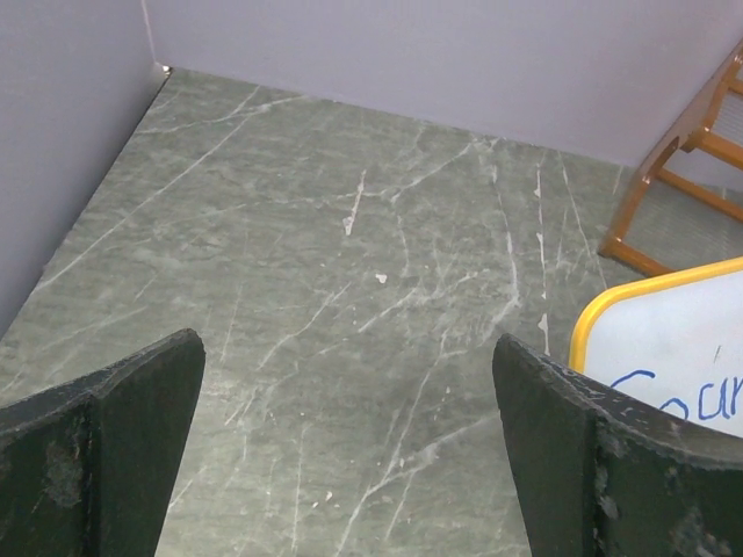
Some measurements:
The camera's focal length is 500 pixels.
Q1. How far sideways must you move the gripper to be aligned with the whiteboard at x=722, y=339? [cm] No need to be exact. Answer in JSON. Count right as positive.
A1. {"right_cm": 21}

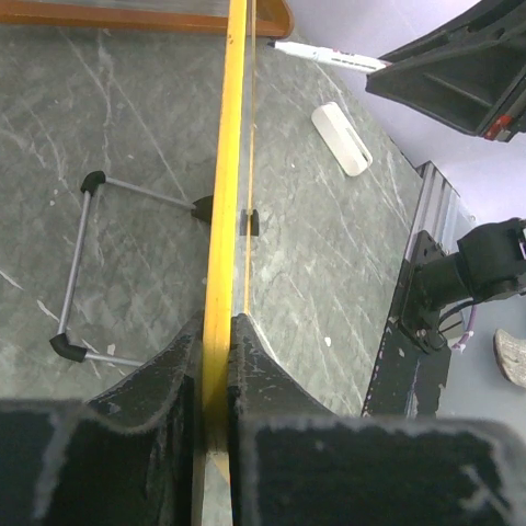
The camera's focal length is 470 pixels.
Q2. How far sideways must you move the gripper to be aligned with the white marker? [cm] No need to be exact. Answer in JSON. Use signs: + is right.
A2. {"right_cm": 6}

